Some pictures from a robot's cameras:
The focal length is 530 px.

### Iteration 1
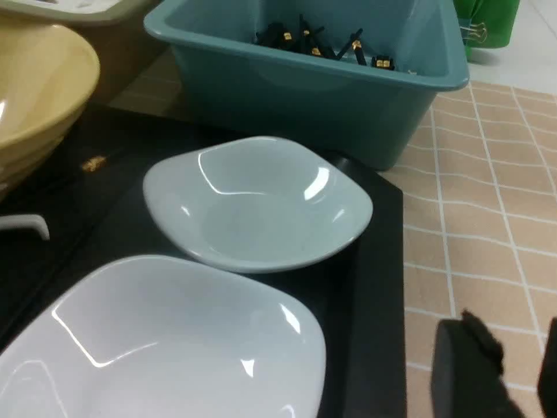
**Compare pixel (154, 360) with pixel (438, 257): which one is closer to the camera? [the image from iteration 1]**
pixel (154, 360)

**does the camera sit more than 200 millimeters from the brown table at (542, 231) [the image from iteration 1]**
yes


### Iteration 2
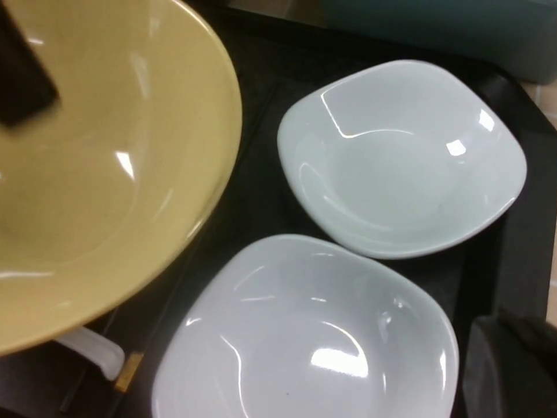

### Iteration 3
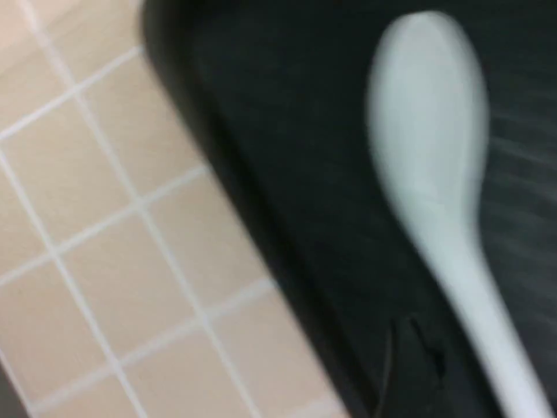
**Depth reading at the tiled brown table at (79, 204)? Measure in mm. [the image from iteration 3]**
219 millimeters

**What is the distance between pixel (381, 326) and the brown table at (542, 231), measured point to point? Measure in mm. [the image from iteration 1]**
217 millimeters

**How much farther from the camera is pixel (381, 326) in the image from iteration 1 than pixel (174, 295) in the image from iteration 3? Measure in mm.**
49 millimeters

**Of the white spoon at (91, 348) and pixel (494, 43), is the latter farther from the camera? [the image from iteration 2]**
yes

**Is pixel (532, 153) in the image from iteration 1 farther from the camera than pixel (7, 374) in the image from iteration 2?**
yes

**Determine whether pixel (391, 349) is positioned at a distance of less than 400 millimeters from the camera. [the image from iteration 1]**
yes

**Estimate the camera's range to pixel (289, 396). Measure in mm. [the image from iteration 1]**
233 millimeters

